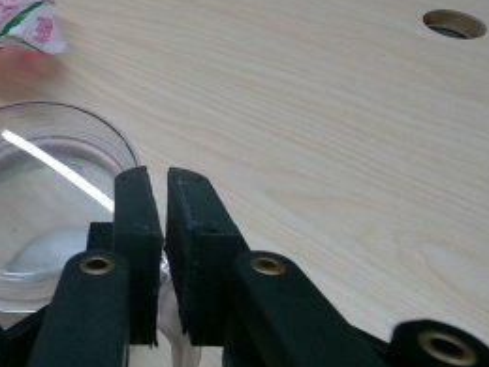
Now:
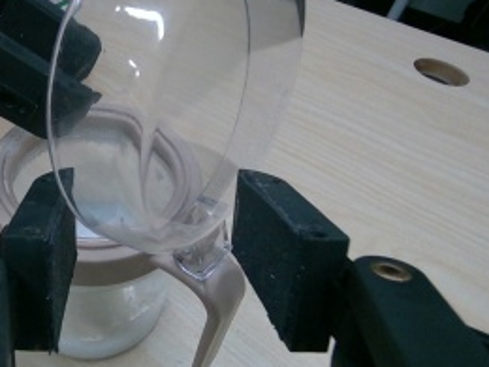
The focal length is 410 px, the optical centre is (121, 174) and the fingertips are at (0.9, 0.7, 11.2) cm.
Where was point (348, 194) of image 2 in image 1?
[346, 176]
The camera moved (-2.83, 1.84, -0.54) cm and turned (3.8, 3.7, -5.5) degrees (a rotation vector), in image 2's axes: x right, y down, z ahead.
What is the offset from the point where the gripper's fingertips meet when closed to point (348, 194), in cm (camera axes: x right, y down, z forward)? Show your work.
Match in image 1: (346, 176)
Lens distortion: small
With the camera's turn undone = (346, 176) rotated by (-3.8, -3.7, 5.5) degrees = (311, 222)
Parallax in x = 311 - 348 = -37 px
Pixels from centre = 311 - 121 = 190 px
Depth = (focal length · move right - pixels from centre · move ahead) / parallax = (410 · (-2.83) - 190 · (-0.54)) / (-37) = (-1160.3 - (-102.6)) / (-37) = -1057.7 / (-37) = 28.6 cm
Right of the camera ≈ 16.0 cm
Down from the camera ≈ 1.4 cm
From the fingertips = (right, down, depth) - fingertips = (16.0, 1.4, 28.6) - (0.9, 0.7, 11.2) = (15.1, 0.7, 17.4) cm
Between the fingers? no
